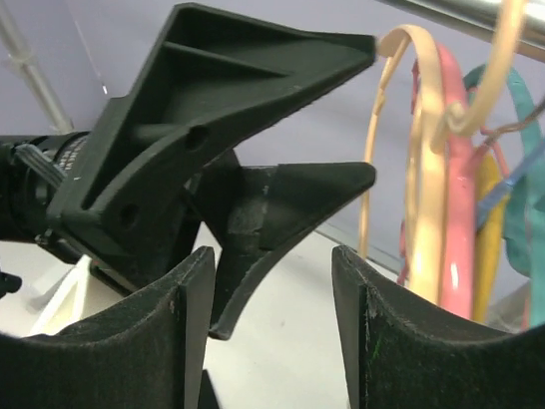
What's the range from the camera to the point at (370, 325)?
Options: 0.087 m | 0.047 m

0.087 m

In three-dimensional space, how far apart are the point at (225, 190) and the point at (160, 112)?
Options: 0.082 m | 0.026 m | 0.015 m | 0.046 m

0.082 m

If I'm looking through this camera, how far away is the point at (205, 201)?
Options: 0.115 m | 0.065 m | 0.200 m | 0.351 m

0.200 m

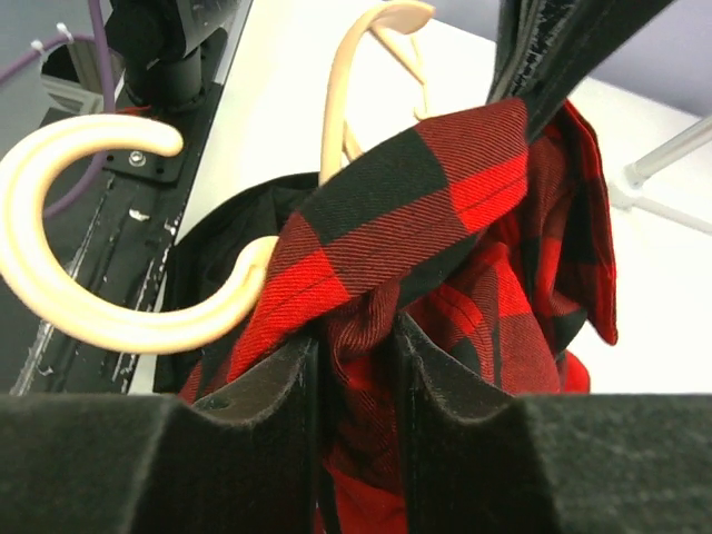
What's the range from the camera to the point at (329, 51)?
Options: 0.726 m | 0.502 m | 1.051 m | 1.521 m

0.502 m

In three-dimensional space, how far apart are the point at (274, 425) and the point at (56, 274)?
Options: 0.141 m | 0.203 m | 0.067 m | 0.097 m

0.067 m

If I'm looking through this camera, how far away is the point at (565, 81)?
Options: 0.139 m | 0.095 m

0.139 m

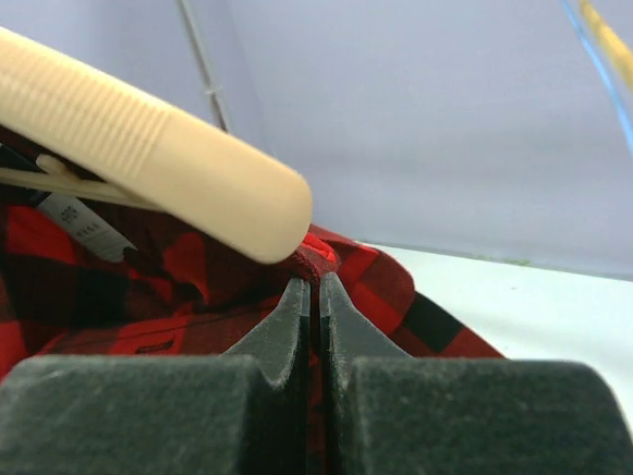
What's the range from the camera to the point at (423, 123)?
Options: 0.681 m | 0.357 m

0.681 m

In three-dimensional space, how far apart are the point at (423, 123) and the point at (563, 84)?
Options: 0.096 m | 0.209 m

0.209 m

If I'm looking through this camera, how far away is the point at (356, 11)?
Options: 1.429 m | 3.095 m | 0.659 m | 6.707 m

0.659 m

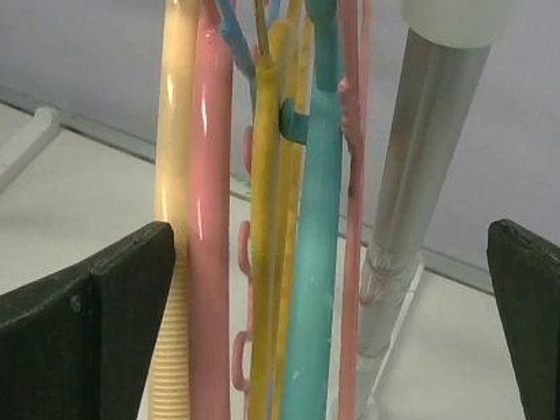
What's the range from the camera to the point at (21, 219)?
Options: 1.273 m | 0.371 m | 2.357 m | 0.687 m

0.687 m

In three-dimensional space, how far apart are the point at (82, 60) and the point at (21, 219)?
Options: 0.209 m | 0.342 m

0.209 m

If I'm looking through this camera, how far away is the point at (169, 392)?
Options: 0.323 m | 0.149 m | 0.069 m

0.149 m

